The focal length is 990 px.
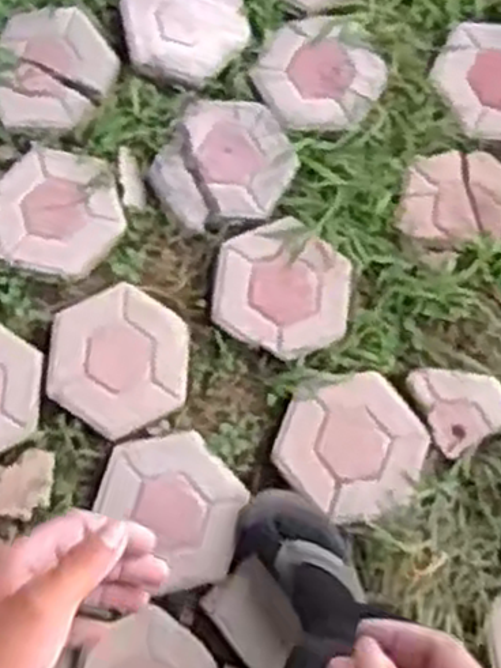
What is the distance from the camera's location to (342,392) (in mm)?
1451

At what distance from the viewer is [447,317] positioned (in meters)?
1.52

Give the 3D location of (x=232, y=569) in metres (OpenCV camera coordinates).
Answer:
(-0.028, 0.310, 1.410)

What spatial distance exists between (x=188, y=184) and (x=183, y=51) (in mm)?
222

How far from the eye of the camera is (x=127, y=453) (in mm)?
1445

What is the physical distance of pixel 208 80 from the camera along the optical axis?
1.56m

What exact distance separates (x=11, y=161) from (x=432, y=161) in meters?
0.66

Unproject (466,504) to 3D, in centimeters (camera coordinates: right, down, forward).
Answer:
(29.5, 22.7, 146.2)

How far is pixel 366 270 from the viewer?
1522 mm

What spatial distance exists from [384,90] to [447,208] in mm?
210

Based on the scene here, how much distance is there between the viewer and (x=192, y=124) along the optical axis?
5.008ft

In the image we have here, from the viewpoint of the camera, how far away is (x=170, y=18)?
1.53 m

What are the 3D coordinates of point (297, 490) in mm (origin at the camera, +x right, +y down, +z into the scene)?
(62, 210, 1435)

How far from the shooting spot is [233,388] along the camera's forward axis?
149.2 centimetres

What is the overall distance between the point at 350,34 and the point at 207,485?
736 mm

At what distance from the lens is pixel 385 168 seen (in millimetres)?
1522

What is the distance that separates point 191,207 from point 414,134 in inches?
14.33

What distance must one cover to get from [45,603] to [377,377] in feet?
3.33
